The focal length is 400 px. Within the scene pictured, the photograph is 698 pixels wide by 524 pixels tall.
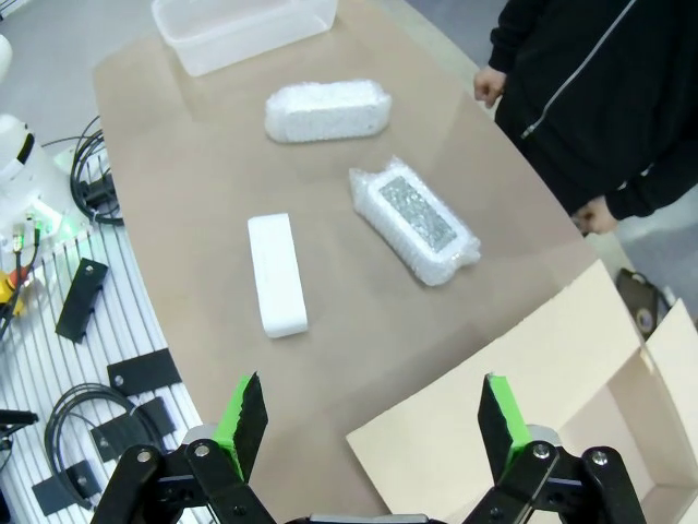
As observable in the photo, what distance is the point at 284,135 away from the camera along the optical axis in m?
0.54

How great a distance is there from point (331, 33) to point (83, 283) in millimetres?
655

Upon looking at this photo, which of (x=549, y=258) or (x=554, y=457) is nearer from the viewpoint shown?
(x=554, y=457)

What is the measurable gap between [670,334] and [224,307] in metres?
0.58

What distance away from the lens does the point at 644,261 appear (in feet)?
5.13

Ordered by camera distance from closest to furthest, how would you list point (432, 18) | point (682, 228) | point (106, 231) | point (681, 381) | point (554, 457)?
point (554, 457) → point (681, 381) → point (106, 231) → point (682, 228) → point (432, 18)

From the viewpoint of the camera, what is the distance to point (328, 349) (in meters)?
0.47

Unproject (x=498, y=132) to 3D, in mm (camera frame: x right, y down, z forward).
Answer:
(251, -235, 604)

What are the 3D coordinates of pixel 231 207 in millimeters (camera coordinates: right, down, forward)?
(-161, -89, 522)

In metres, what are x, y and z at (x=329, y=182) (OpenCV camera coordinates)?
(-0.027, -0.126, 0.545)

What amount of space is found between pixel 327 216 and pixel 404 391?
0.808 feet

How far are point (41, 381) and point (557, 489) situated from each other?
2.563 feet

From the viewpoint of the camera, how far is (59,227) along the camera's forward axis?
0.63 meters

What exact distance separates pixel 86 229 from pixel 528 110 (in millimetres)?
870

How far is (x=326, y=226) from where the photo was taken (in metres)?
0.52

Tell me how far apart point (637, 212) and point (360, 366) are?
1.941ft

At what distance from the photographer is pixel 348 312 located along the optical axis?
1.584 feet

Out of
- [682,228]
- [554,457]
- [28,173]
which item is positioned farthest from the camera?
[682,228]

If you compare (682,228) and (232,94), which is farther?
(682,228)

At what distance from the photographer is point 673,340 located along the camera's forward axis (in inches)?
15.14

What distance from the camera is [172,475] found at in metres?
0.09

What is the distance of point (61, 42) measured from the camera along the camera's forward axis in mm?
1893

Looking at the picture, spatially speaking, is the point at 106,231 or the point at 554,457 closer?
the point at 554,457
